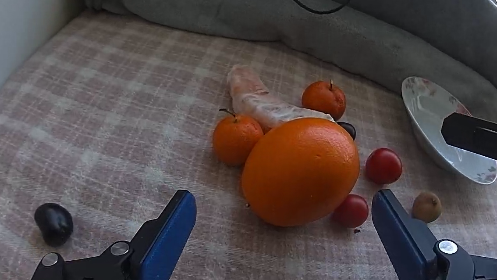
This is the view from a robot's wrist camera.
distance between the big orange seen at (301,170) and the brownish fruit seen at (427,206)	0.14 m
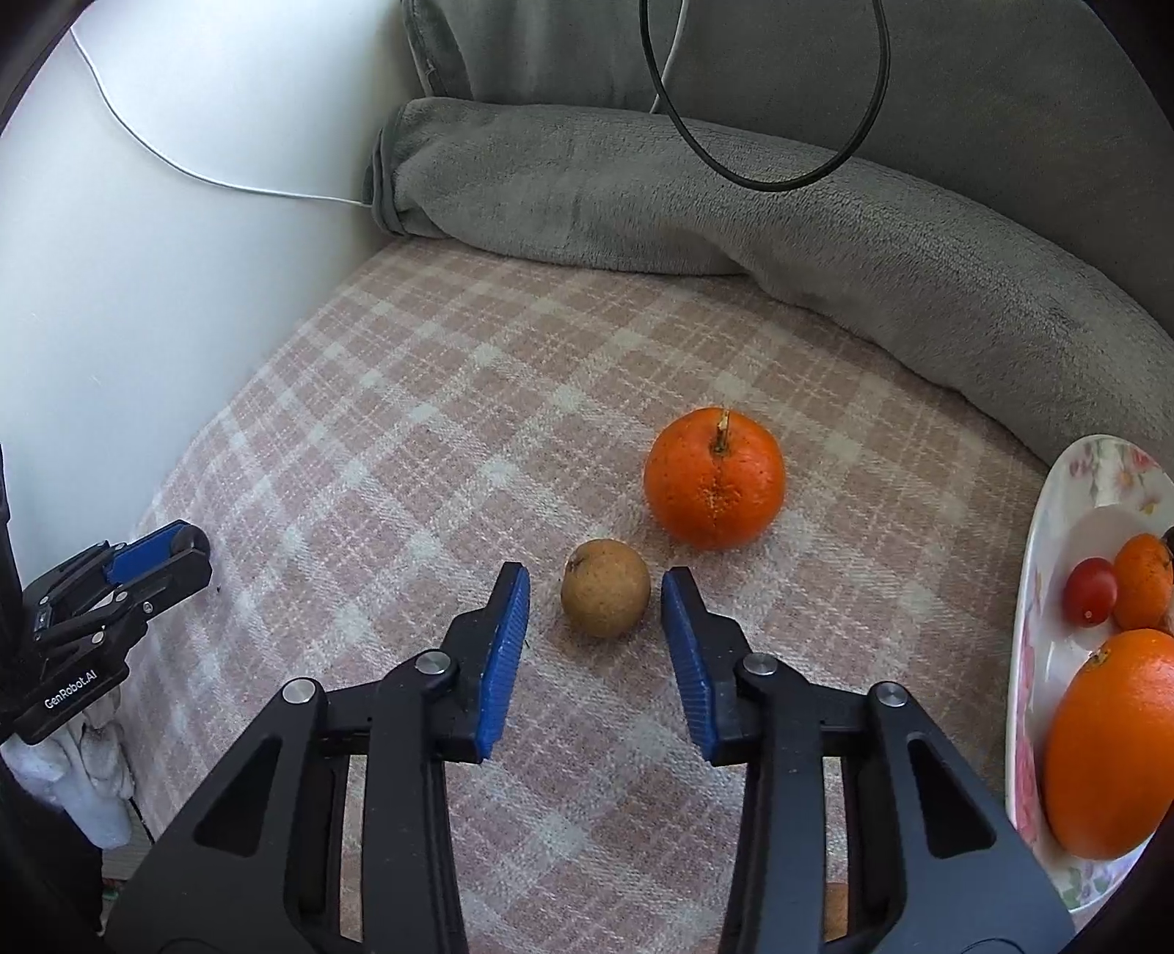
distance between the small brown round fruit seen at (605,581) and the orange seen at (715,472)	0.04 m
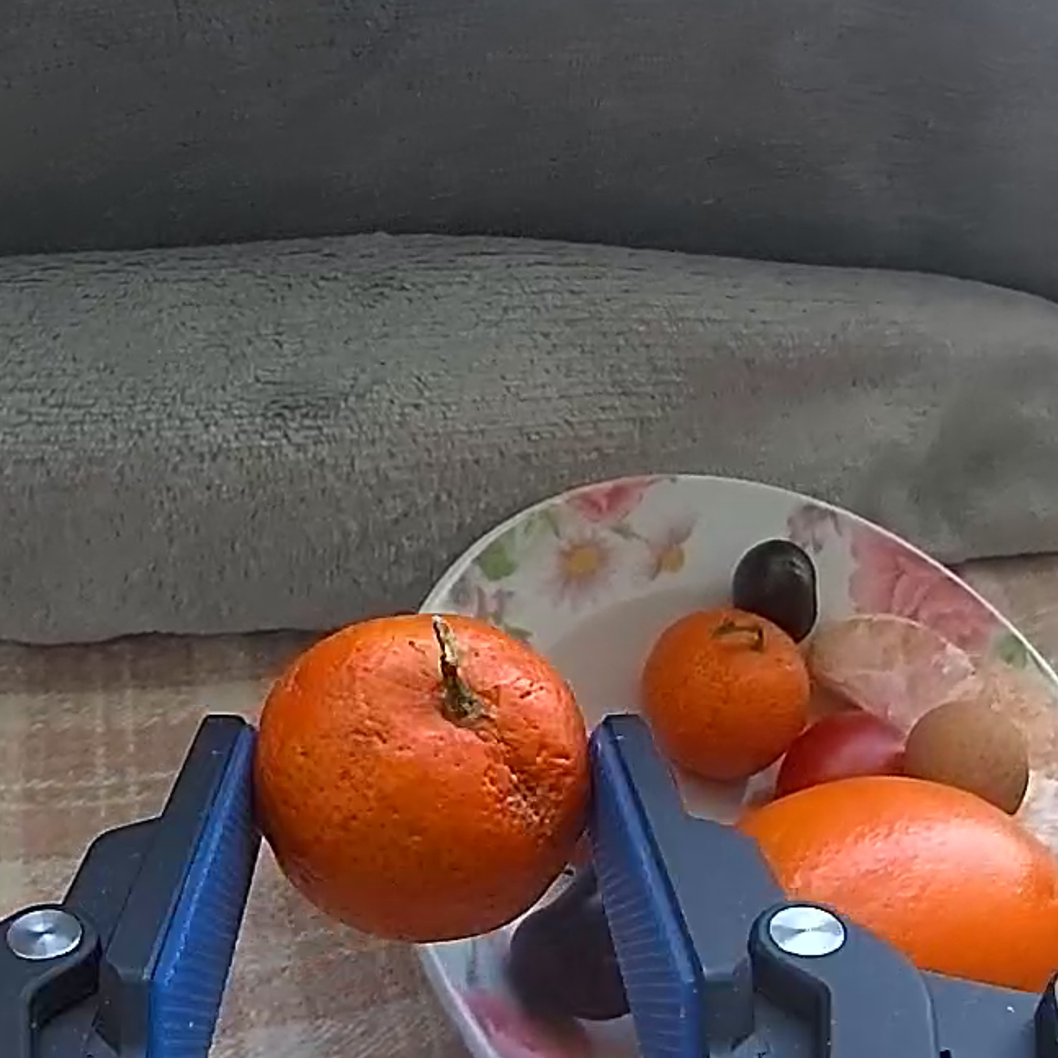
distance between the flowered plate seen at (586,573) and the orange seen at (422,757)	0.12 m
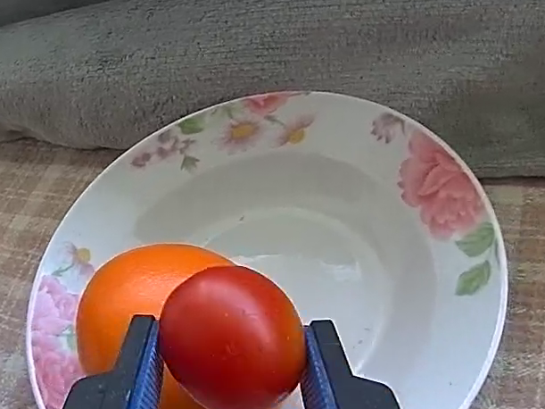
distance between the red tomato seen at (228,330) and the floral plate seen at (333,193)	0.13 m
